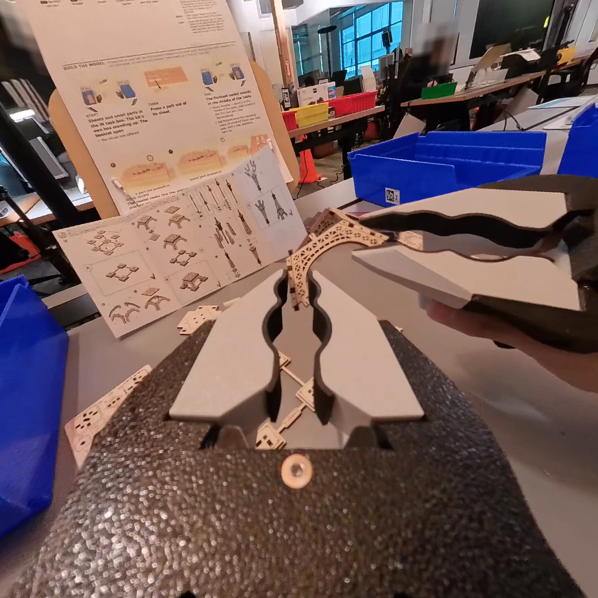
### Of point (584,362) and point (463,89), which one is farther from the camera? Reply in plain English.
Point (463,89) lies farther out.

### Tell me the distance from the camera to point (67,268). Reply in plain English.
About 1.417 m.

### Is point (62,193) less than 1 m out from the lens?
yep

### What is the distance between the camera and point (195,443)? Reply in plain English.
Close to 0.058 m.

### Is the camera more than 0.53 m away from point (294,377)?
nope

### Camera distance of point (381,90)? Reply in plain English.
The camera is 4.149 m from point (381,90).

